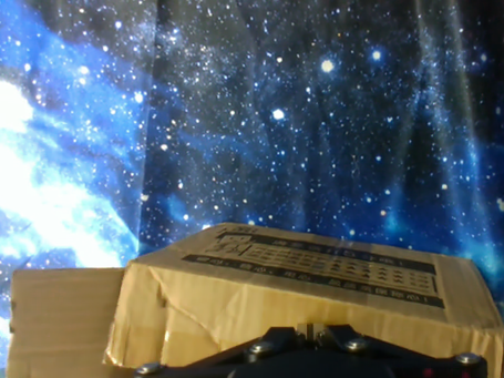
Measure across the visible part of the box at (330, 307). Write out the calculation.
Real span ≈ 19.5 cm
Edges: (121, 290), (502, 322)
Apparent span = √((502 - 121)² + (322 - 290)²) = 382 px
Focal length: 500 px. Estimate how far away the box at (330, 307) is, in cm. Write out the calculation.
Distance from the camera = focal length × real span / apparent span = 500 × 19.5 / 382 = 25.5 cm
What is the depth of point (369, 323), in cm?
25.1
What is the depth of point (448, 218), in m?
0.381
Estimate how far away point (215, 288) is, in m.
0.264
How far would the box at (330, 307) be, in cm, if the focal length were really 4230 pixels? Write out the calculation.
Distance from the camera = focal length × real span / apparent span = 4230 × 19.5 / 382 = 215.9 cm
